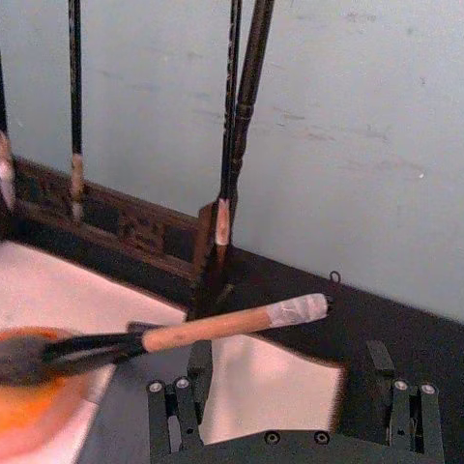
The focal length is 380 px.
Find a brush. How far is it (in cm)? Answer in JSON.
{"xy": [27, 360], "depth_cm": 23.3}
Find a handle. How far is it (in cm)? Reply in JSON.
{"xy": [306, 308], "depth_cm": 21.2}
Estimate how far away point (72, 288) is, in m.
0.374
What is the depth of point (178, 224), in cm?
32.5
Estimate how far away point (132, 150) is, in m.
0.511
